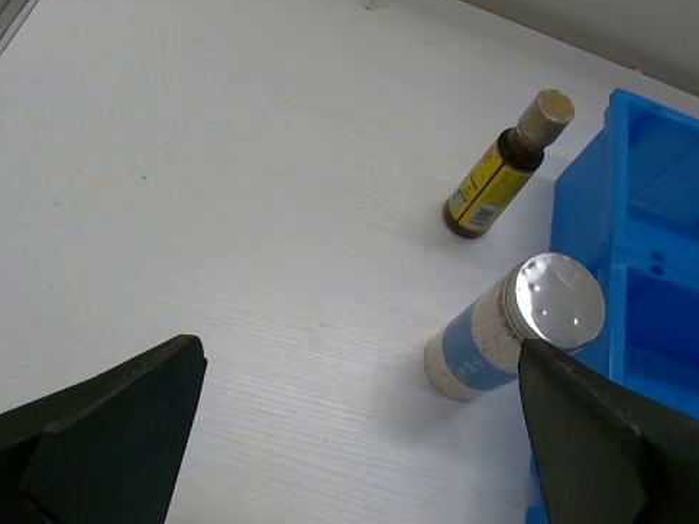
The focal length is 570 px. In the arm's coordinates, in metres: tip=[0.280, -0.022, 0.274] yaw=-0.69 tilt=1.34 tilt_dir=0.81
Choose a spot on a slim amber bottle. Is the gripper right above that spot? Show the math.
Slim amber bottle: at (502, 171)
Where the gripper would land: (256, 472)
Gap right in the picture ≈ 0.146 m
Gap up in the picture ≈ 0.203 m
Picture right, in the arm's axes = (cos(yaw), sin(yaw)) = (cos(-0.69), sin(-0.69)) = (0.771, -0.637)
Picture up, in the arm's axes = (-sin(yaw), cos(yaw)) = (0.637, 0.771)
Move = gap right · picture right + gap up · picture up = 0.146 · (0.771, -0.637) + 0.203 · (0.637, 0.771) = (0.242, 0.064) m
New position = tip + move = (0.280, -0.022) + (0.242, 0.064) = (0.522, 0.042) m
Length of the move = √(0.242² + 0.064²) = 0.250 m
Lined up (within 0.02 m)? 0.250 ≥ 0.02, so no
